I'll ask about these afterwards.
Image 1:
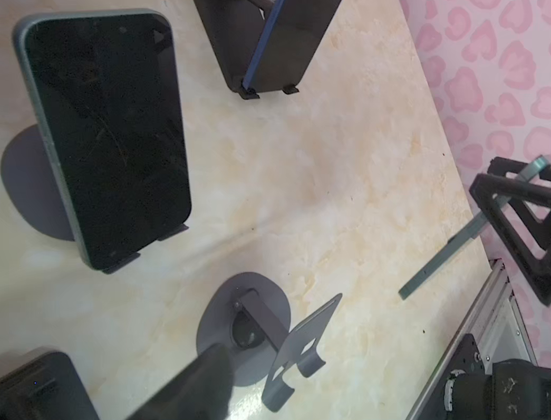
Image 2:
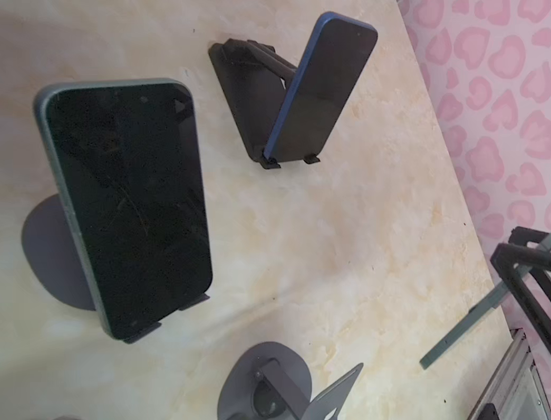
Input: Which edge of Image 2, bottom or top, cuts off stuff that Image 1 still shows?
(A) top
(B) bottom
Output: B
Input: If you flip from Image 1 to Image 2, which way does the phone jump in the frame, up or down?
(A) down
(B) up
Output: A
